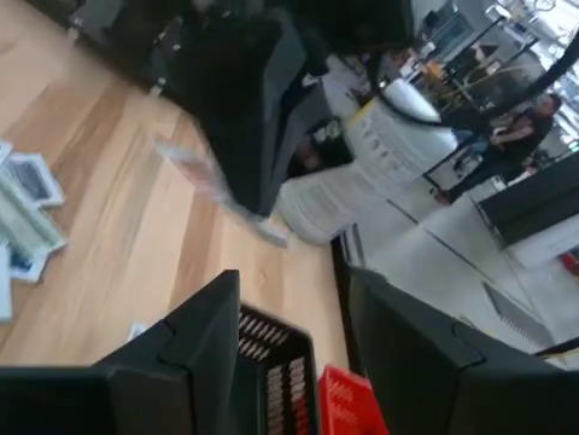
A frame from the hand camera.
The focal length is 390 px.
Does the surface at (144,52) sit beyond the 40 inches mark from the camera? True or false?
false

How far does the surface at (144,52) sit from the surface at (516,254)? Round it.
225 inches

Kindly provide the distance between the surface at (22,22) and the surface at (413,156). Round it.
17 inches

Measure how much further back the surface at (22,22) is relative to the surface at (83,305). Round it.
5 inches

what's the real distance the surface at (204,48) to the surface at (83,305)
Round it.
8 inches

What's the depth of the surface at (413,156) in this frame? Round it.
18 inches

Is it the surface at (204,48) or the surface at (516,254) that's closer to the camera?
the surface at (204,48)

